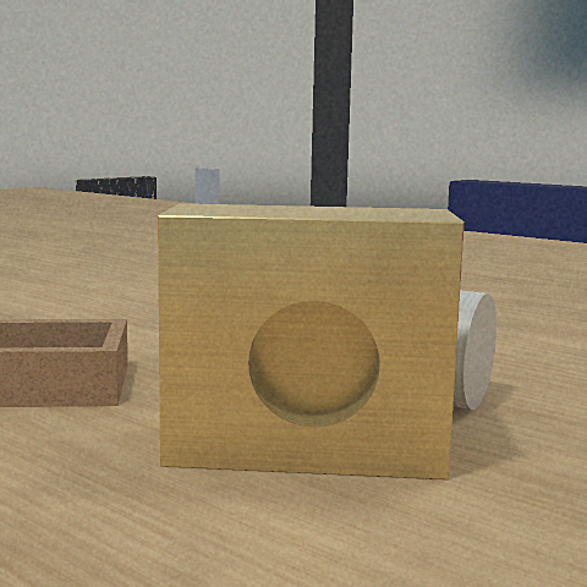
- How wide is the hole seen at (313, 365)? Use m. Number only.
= 0.046
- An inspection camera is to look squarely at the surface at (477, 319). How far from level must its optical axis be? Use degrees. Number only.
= 2
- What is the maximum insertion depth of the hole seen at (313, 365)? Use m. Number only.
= 0.017
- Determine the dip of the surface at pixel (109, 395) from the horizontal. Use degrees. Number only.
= 90
